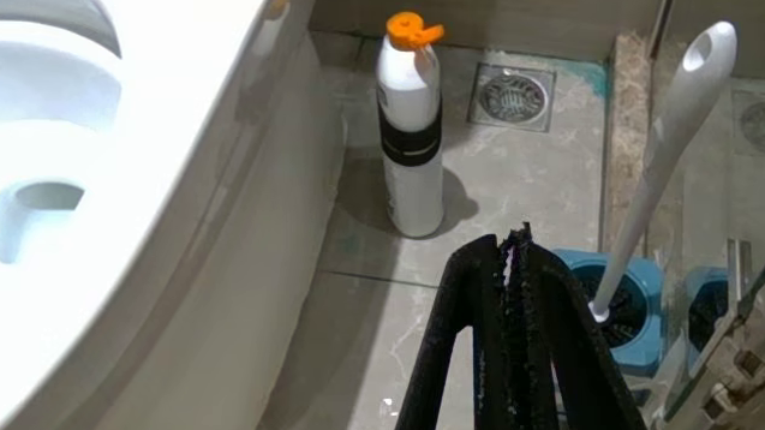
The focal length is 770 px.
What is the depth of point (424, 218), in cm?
84.6
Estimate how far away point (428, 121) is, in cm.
72.0
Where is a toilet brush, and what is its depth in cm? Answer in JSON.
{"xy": [623, 280], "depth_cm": 63.4}
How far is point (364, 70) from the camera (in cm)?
103.9
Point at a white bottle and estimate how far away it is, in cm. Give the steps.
Location: (405, 64)
Edges: (380, 124), (441, 124)
Size in pixels = 441 − 380 = 61 px
True size ≈ 5.7 cm
Distance from the camera = focal length × true size ÷ size in pixels = 770 × 5.7 ÷ 61 = 72.0 cm
